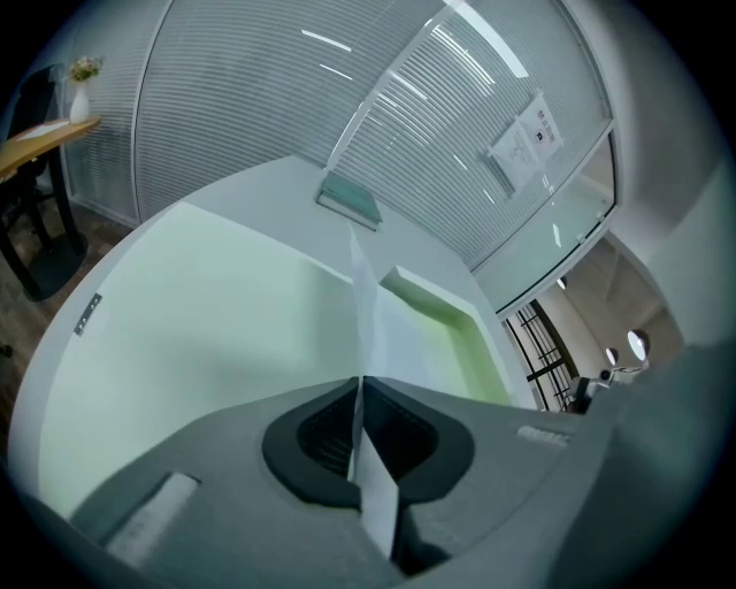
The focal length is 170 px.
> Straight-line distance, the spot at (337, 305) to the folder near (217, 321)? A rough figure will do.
0.13 metres
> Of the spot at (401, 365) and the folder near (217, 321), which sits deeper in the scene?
the spot at (401, 365)
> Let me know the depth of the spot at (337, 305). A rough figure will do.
0.21 metres
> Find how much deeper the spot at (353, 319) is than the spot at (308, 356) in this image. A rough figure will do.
0.06 metres
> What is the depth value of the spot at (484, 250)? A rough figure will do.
0.98 metres
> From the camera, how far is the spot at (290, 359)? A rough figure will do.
0.14 metres
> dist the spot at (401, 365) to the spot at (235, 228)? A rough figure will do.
0.27 metres
